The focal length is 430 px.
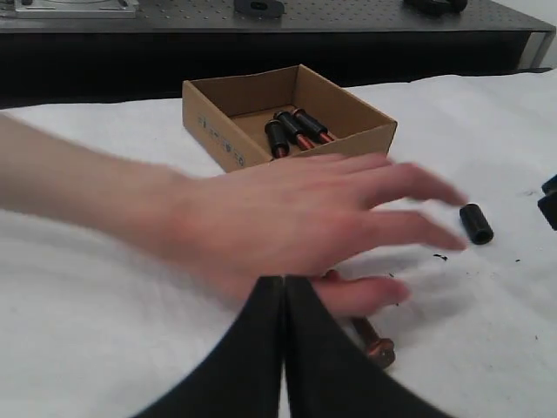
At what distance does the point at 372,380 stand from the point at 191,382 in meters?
0.029

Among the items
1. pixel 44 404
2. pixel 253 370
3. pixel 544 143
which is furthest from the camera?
pixel 544 143

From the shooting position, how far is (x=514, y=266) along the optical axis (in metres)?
0.335

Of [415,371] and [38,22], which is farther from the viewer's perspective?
[38,22]

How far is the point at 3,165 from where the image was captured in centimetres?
22.4

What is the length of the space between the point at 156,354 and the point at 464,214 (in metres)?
0.268

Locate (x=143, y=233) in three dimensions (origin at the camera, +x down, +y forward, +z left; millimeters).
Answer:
(23, 225, 71)

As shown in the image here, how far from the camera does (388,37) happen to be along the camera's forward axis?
62.1 centimetres

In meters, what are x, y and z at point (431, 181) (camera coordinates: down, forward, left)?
(-0.005, 0.256, -0.090)

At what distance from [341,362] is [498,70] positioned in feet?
2.709

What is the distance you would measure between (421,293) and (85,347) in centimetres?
21.4

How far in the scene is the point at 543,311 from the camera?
302 mm

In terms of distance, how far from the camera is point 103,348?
9.26 inches

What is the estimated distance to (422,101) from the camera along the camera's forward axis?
566 mm

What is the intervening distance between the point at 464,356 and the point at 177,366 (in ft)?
0.560

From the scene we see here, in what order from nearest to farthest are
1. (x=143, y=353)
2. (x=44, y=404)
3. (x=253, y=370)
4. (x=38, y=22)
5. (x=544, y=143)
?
(x=253, y=370), (x=44, y=404), (x=143, y=353), (x=38, y=22), (x=544, y=143)

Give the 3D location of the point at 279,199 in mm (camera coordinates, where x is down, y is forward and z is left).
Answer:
(5, 229, 0)

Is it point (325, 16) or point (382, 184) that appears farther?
point (325, 16)

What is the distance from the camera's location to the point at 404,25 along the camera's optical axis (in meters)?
0.647

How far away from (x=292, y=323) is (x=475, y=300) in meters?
0.254

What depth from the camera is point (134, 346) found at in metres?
0.239

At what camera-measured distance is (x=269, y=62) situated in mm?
562

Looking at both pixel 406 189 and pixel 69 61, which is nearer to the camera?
pixel 406 189
